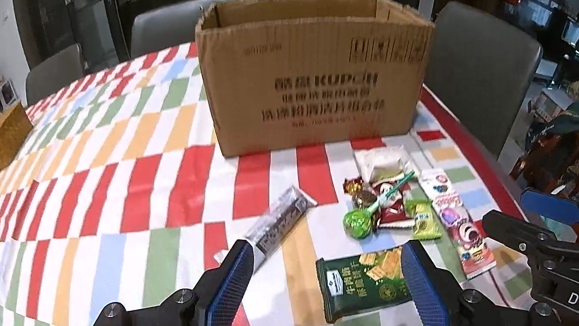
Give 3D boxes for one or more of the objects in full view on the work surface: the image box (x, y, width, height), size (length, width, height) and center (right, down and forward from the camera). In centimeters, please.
1. green lollipop: [343, 171, 72, 69]; [7.0, 2.2, 2.2]; [8.0, 4.7, 22.4] cm
2. white snack packet: [354, 146, 64, 39]; [5.6, 3.8, 2.5]; [9.9, 0.2, 26.3] cm

